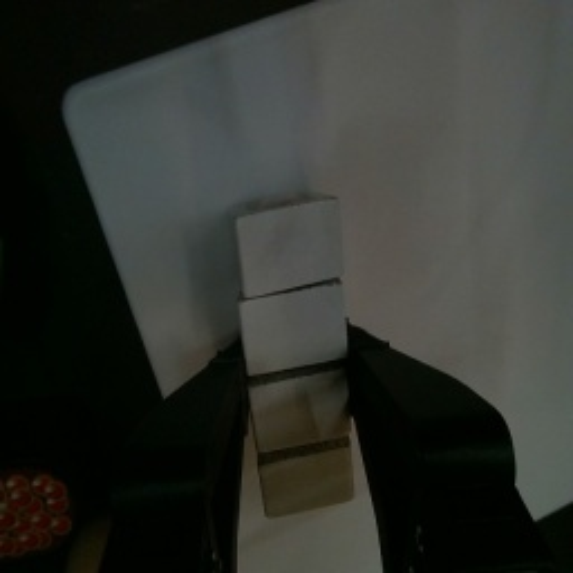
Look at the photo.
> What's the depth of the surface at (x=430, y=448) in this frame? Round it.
I'd say 3 inches.
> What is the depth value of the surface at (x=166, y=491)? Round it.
3 inches from the camera.
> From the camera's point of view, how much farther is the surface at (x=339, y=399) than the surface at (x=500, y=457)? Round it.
Around 2 inches, I think.
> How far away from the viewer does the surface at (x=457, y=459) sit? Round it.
3 inches from the camera.
